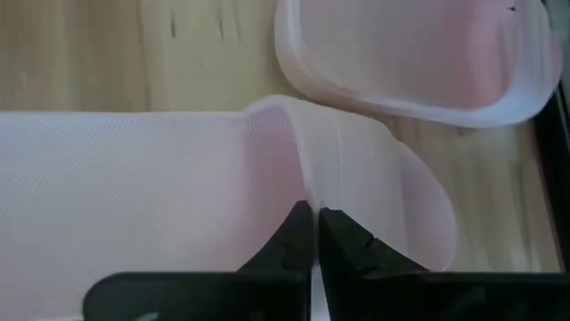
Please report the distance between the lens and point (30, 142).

It's roughly 119 mm from the lens.

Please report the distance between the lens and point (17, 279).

It's roughly 112 mm from the lens.

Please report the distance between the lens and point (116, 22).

It's roughly 146 mm from the lens.

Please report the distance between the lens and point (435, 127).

It's roughly 217 mm from the lens.

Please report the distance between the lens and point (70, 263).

It's roughly 120 mm from the lens.

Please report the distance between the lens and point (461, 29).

It's roughly 226 mm from the lens.

